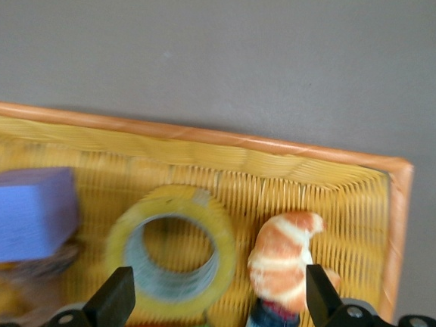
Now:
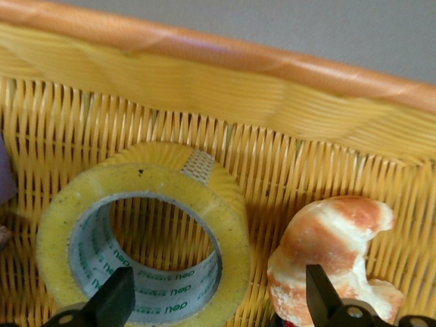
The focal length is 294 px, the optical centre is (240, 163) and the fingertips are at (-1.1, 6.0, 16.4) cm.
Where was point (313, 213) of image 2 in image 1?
[272, 222]
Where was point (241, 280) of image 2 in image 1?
[230, 265]
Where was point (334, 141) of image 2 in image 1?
[284, 177]
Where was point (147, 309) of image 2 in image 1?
[170, 293]
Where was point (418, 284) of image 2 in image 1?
[348, 266]
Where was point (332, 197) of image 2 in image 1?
[286, 212]
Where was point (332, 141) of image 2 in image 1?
[283, 178]
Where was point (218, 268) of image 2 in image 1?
[216, 260]
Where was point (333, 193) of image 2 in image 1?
[287, 210]
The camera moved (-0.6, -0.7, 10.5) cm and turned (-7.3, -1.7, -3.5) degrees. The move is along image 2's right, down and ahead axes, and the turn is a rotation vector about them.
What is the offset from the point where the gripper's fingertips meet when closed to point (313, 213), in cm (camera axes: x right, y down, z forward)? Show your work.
Match in image 1: (272, 222)
Lens distortion: small
With the camera's turn undone = (272, 222) rotated by (7.3, 1.7, 3.5) degrees = (278, 186)
Parallax in x = 278 - 313 = -35 px
Pixels from centre = 278 - 240 = 38 px
Depth = (focal length × move right - pixels from centre × move ahead) / parallax = (294 × (-0.6) - 38 × 10.5) / (-35) = (-176.4 - 399) / (-35) = -575.4 / (-35) = 16.4 cm
Right of the camera = (x - centre x) × depth / focal length = (313 - 240) × 16.4 / 294 = 4.1 cm
Down from the camera = (y - centre y) × depth / focal length = (213 - 163) × 16.4 / 294 = 2.8 cm
Offset = (right, down, depth) - fingertips = (4.1, 2.8, 16.4) - (-1.1, 6.0, 16.4) = (5.2, -3.2, 0.0) cm
If I closed now, would that point be between the fingertips? no
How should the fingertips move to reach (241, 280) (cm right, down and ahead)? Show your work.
Match in image 1: (230, 265)
Lens distortion: small
With the camera's turn undone = (230, 265) rotated by (7.3, 1.7, 3.5) degrees = (234, 224)
Parallax in y = 224 - 280 = -56 px
Pixels from centre = 224 - 163 = 61 px
Depth = (focal length × move down - pixels from centre × move ahead) / parallax = (294 × (-0.7) - 61 × 10.5) / (-56) = (-205.8 - 640.5) / (-56) = -846.3 / (-56) = 15.1 cm
Right of the camera = (x - centre x) × depth / focal length = (241 - 240) × 15.1 / 294 = 0.1 cm
Down from the camera = (y - centre y) × depth / focal length = (280 - 163) × 15.1 / 294 = 6.0 cm
Offset = (right, down, depth) - fingertips = (0.1, 6.0, 15.1) - (-1.1, 6.0, 16.4) = (1.2, 0.0, -1.3) cm
If I closed now, would that point be between the fingertips? yes
